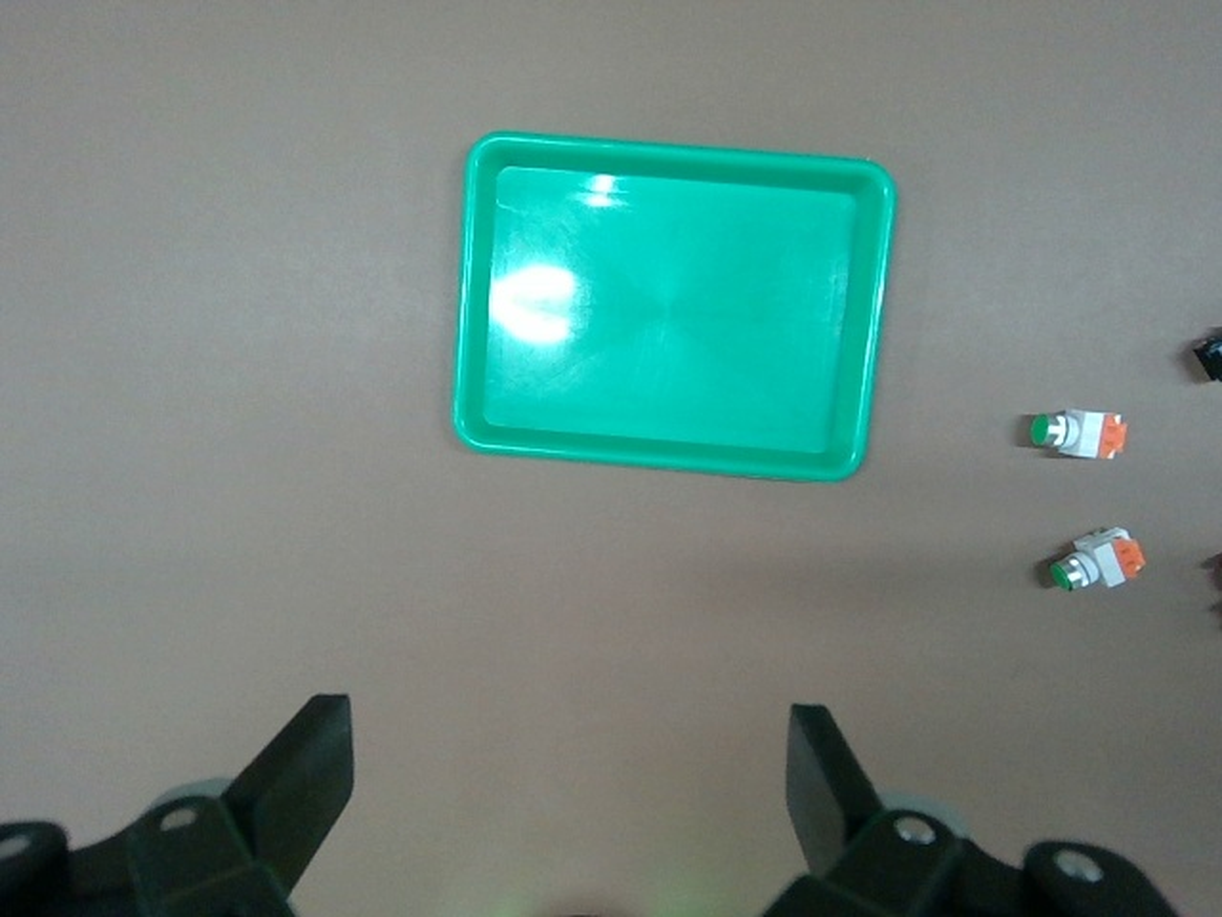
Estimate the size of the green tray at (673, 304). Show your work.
Real size ≈ 33.5 cm
Opposite edges: (461, 289), (879, 323)
Size in pixels = sqrt((879 - 461)^2 + (323 - 289)^2) = 419 px
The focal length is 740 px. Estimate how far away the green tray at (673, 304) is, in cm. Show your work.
Distance = focal length * real size / size in pixels = 740 * 33.5 / 419 = 59.2 cm
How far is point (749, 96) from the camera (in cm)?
58.8
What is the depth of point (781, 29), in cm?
58.0
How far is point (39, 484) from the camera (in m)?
0.64
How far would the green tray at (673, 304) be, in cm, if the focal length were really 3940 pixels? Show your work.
Distance = focal length * real size / size in pixels = 3940 * 33.5 / 419 = 315.0 cm
